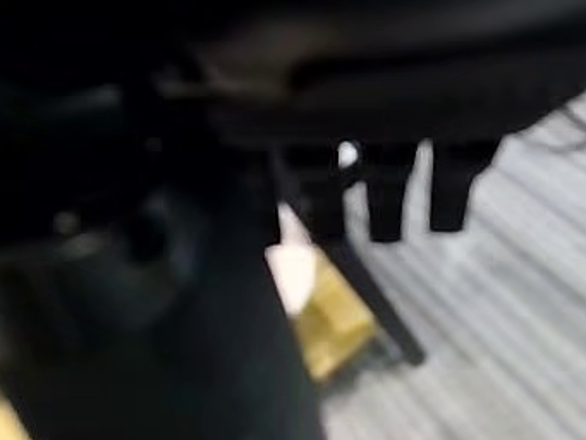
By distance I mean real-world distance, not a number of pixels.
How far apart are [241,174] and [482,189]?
2.115 ft

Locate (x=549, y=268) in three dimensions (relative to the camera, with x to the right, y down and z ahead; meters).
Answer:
(0.298, 0.056, 0.564)

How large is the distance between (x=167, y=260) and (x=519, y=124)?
46mm

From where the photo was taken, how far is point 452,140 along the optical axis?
0.215ft

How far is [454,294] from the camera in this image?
0.607 meters

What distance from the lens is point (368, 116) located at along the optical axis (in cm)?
6.2

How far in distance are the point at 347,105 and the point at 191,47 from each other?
18 millimetres

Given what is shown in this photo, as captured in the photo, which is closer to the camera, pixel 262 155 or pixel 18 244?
pixel 18 244

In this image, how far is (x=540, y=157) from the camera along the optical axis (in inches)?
25.45

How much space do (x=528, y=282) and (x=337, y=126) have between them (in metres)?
0.577

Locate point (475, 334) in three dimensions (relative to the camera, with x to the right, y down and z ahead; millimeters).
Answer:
(210, 132, 568)

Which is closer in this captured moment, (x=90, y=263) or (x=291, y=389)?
(x=90, y=263)

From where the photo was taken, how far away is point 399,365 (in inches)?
23.49

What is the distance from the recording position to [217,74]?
0.057m

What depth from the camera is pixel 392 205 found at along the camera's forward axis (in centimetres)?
12.4

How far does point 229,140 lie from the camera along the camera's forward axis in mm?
71

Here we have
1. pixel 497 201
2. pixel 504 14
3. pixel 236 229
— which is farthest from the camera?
pixel 497 201

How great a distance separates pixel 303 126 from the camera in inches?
2.57

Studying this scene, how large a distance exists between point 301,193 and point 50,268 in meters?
0.069

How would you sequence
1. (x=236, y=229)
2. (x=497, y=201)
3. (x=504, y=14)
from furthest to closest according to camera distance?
(x=497, y=201), (x=236, y=229), (x=504, y=14)

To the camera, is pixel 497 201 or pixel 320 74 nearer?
pixel 320 74

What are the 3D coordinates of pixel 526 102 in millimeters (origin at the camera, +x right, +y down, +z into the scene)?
(27, -14, 57)
